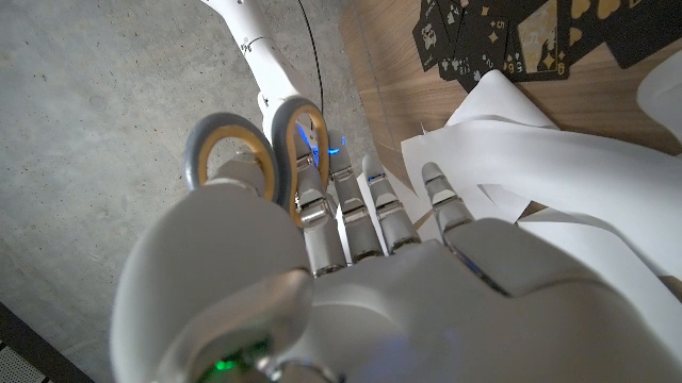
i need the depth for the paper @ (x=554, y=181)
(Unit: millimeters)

244mm

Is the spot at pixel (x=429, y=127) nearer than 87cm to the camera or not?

yes

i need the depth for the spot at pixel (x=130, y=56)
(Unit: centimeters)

74.4cm

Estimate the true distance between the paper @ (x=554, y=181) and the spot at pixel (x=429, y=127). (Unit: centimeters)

25.5cm

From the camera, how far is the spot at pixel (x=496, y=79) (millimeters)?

268mm

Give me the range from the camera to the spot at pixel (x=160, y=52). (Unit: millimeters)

751mm

